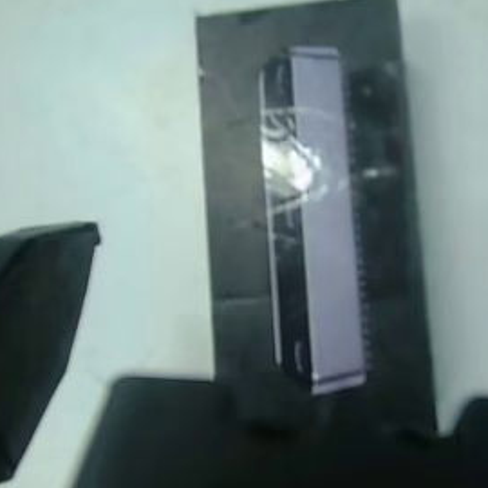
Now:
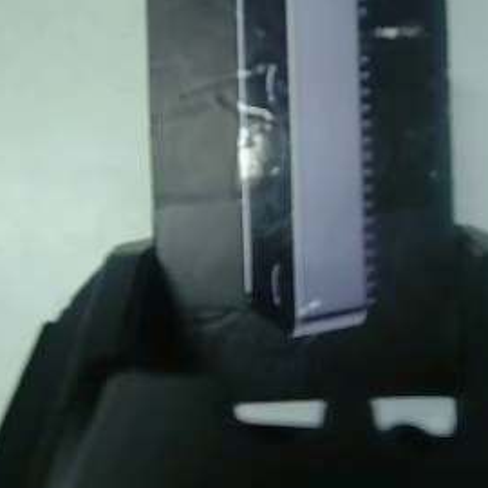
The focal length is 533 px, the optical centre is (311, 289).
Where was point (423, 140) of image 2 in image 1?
moved
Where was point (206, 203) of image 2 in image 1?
moved
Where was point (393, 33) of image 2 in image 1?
moved
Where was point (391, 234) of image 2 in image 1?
moved
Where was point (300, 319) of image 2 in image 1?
moved
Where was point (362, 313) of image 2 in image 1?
moved
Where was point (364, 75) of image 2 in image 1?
moved
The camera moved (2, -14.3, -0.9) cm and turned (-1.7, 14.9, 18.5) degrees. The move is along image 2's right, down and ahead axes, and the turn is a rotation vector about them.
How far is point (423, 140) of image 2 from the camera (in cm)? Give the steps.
Same point in image 1: it moved, so can't triangulate
Depth by eye ≈ 9.5 cm
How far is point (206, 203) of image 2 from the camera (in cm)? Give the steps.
Same point in image 1: it moved, so can't triangulate
Depth by eye ≈ 9.8 cm
